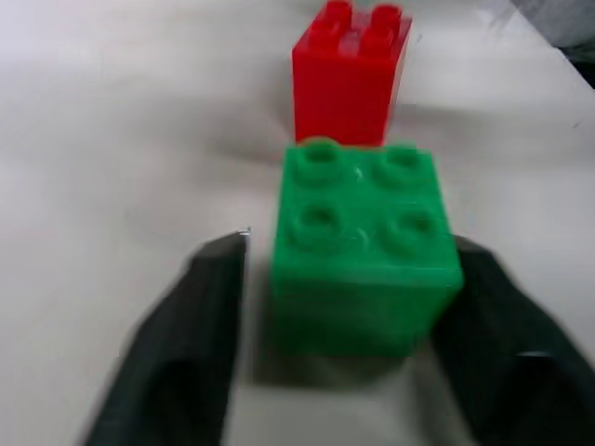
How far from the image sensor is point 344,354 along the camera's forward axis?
3.43 inches

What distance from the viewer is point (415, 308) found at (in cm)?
7.2

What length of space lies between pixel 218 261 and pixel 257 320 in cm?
2.3

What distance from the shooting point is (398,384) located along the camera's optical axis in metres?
0.083

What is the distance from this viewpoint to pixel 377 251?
70 mm

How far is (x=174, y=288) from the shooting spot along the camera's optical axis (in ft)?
0.232

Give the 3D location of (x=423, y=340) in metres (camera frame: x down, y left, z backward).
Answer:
(0.029, -0.031, -0.089)

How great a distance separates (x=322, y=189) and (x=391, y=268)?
2.3 centimetres

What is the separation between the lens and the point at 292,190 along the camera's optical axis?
79mm

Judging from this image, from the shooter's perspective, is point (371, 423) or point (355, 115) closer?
point (371, 423)

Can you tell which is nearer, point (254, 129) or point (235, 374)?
point (235, 374)

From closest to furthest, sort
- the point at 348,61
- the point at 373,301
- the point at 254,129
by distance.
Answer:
1. the point at 373,301
2. the point at 348,61
3. the point at 254,129

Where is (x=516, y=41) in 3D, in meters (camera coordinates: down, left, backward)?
(-0.104, -0.124, -0.206)

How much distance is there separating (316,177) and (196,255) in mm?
32

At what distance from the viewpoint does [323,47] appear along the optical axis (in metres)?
0.111

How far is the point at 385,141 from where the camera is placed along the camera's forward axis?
0.142m

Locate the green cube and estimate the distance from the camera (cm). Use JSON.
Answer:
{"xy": [362, 245], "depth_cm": 7.0}

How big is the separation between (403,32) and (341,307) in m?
0.098
